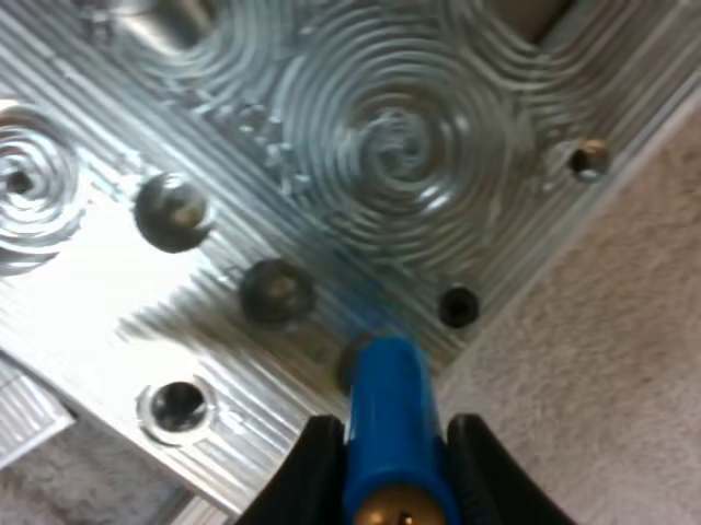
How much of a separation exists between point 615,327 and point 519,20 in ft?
0.39

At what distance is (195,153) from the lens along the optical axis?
0.15 meters

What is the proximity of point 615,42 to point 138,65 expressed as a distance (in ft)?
0.36

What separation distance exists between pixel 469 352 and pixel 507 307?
1.5 cm

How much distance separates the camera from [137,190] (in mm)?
151

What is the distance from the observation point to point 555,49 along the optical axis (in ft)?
0.51

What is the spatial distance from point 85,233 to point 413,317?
0.08 m

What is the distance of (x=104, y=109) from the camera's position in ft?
0.48

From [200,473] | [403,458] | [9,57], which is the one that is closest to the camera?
[403,458]

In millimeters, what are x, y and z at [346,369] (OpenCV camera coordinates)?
(-3, 24, 165)

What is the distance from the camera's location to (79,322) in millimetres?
155

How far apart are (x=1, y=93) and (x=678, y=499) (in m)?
0.25

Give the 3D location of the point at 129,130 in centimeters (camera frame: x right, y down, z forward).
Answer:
(-5.0, -3.2, 14.8)

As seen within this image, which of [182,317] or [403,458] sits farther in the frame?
[182,317]

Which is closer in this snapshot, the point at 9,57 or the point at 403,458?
the point at 403,458

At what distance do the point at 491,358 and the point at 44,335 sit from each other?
0.456ft

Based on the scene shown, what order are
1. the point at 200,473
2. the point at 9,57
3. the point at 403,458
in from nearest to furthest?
the point at 403,458
the point at 9,57
the point at 200,473

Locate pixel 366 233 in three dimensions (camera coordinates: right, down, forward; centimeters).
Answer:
(0.2, -1.0, 16.0)

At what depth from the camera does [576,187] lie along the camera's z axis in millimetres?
164

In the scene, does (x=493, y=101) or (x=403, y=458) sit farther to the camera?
(x=493, y=101)

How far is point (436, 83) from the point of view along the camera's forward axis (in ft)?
0.51

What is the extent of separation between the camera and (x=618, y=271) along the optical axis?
0.745 feet

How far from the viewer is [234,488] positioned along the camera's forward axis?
0.544 ft
